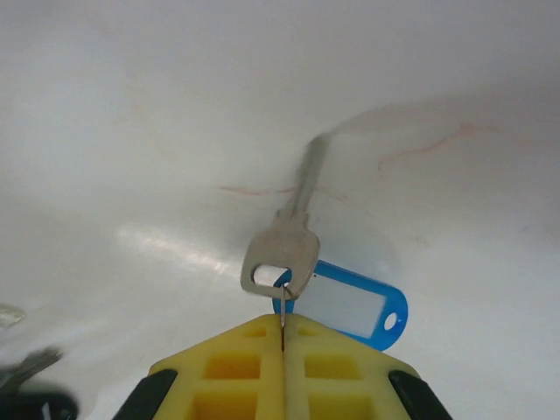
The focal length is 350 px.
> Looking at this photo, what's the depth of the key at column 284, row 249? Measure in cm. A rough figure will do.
approximately 11 cm
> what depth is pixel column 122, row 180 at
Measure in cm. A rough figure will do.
approximately 12 cm
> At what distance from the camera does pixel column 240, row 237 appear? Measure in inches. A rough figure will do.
approximately 5 in
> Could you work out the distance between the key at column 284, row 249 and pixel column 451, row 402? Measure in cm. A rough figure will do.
approximately 10 cm
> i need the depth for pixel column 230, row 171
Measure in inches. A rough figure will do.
approximately 5 in
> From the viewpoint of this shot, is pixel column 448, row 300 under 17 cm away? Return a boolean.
true
